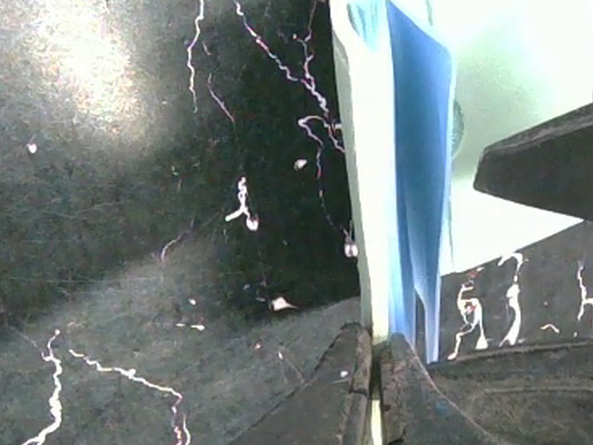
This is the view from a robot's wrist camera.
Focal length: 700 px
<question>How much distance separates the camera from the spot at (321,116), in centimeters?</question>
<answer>It's about 19.2 cm away.</answer>
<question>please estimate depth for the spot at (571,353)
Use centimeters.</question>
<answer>Close to 11.7 cm.</answer>
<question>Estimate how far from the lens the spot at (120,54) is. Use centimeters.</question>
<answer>About 16.1 cm from the camera.</answer>
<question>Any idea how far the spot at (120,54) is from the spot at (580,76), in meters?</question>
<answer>They're about 0.141 m apart.</answer>
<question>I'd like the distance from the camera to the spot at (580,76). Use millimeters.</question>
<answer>About 216 mm.</answer>
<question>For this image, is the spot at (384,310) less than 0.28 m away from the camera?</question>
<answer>yep</answer>
